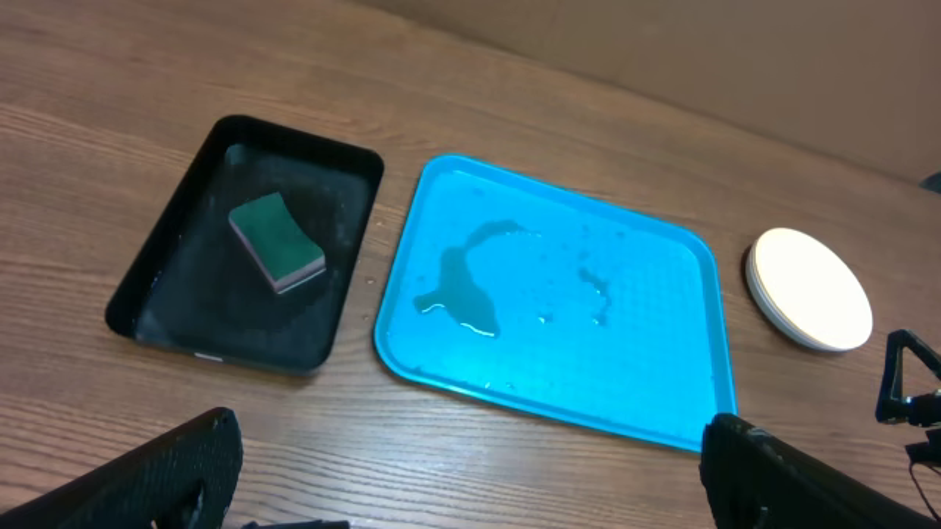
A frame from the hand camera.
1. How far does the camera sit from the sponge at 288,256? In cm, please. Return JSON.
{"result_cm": 46.9}
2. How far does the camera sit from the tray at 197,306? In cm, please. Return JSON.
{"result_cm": 44.7}
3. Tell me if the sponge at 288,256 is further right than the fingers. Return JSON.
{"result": false}
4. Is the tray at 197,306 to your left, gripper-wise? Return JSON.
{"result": true}
